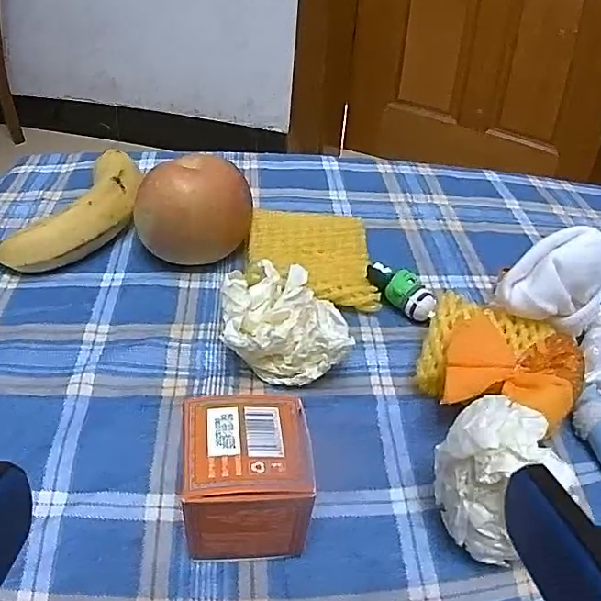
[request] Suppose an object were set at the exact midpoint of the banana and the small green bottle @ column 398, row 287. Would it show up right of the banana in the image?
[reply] Yes.
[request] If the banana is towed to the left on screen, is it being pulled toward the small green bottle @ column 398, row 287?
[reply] No.
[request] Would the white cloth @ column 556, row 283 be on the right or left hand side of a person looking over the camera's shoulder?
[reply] Right.
